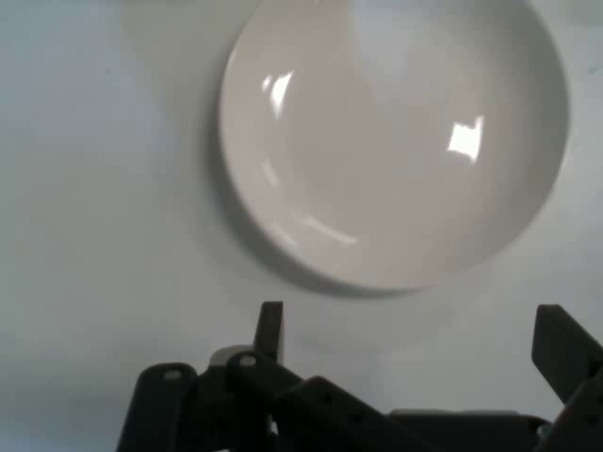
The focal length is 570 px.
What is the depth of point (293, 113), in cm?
30.9
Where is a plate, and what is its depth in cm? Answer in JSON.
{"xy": [396, 141], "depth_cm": 30.6}
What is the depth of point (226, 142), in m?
0.294
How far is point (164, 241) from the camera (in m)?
0.315
